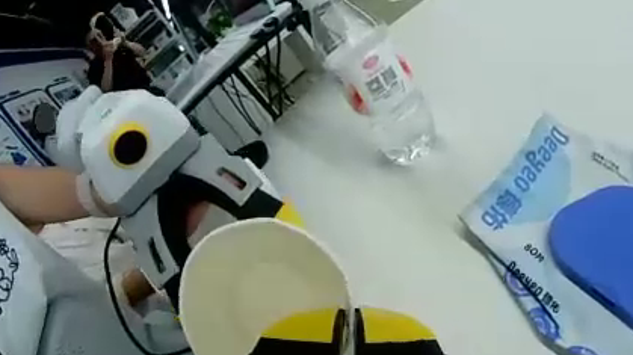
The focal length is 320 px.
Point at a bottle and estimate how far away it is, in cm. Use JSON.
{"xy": [355, 46], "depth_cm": 21.1}
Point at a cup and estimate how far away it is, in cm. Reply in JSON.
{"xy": [259, 272], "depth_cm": 13.3}
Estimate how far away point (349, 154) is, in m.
0.341
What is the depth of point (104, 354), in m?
0.175
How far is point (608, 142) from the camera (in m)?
0.162
